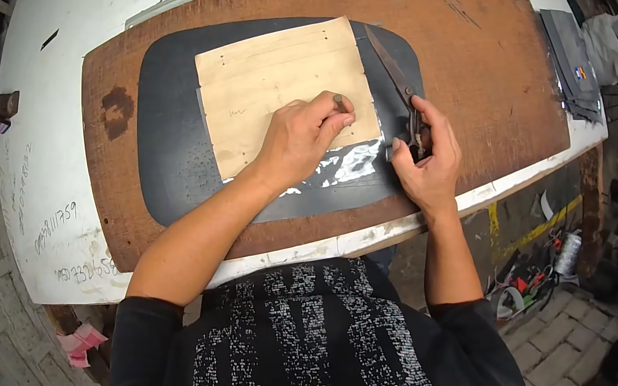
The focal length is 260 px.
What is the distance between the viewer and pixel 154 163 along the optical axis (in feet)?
1.057

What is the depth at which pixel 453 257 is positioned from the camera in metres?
0.312

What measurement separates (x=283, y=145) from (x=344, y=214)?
0.445ft

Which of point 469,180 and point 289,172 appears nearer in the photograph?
point 289,172

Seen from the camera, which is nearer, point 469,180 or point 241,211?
point 241,211

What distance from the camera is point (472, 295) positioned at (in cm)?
31.2

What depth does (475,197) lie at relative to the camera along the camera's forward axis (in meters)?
0.374

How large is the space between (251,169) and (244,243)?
11.3cm

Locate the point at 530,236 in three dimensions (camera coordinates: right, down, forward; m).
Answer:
(1.419, 0.314, 1.221)

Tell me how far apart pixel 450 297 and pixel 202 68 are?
0.472 meters

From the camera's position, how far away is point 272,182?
28.0cm

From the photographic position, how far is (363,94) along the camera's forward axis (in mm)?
313

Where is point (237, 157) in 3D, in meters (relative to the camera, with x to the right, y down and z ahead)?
(-0.092, -0.044, 0.324)

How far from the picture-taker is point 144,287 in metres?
0.249

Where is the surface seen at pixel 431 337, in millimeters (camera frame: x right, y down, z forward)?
(126, 155, 223)

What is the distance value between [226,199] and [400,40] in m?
0.320

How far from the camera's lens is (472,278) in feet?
1.027

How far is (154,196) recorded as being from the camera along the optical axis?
325 millimetres

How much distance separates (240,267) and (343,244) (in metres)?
0.156

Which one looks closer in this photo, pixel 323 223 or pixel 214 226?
pixel 214 226

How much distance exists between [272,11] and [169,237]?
1.079 feet
